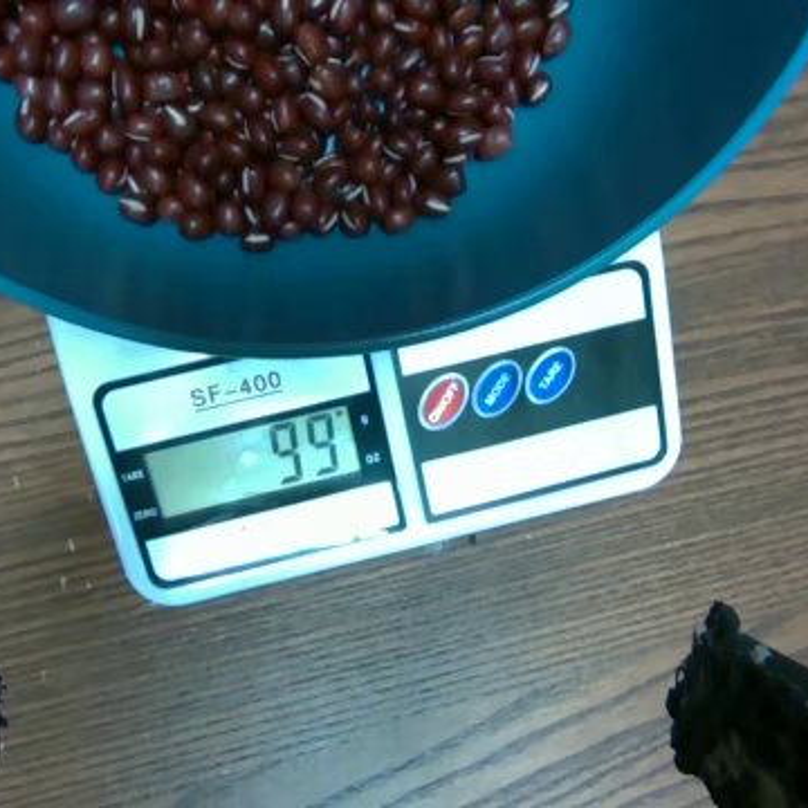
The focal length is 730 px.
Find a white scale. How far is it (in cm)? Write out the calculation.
Position in the image: (288, 467)
Edges: (89, 465), (674, 383)
Size in pixels = √((674 − 89)² + (465 − 383)²) = 591 px
Physical size ≈ 15.3 cm
Depth = focal length × physical size ÷ size in pixels = 730 × 15.3 ÷ 591 = 18.9 cm
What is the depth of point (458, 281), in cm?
12.1
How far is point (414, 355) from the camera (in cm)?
18.4
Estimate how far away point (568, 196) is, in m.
0.133
